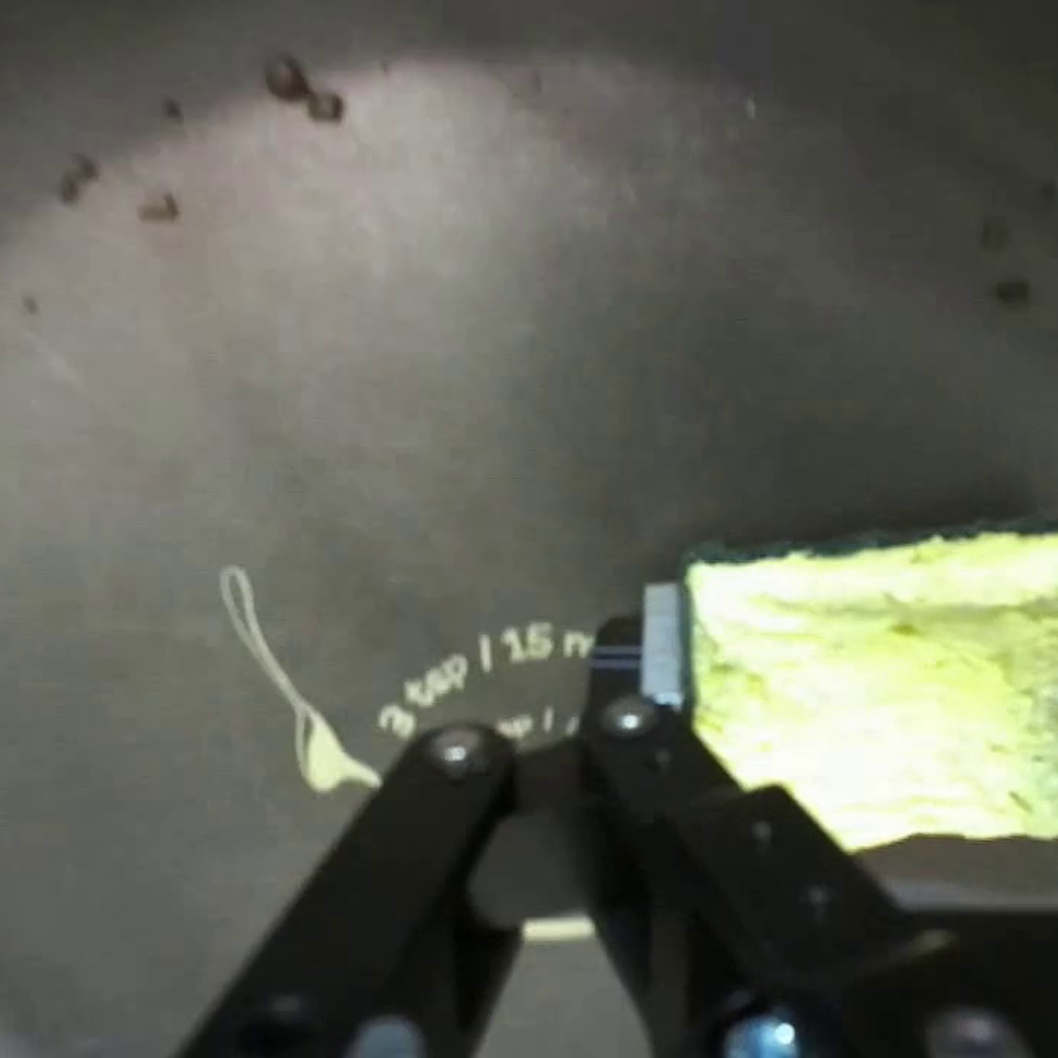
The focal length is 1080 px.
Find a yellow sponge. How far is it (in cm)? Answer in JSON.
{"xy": [898, 720], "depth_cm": 15.8}
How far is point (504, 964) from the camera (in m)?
0.118
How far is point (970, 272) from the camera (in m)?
0.155
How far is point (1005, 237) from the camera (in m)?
0.154
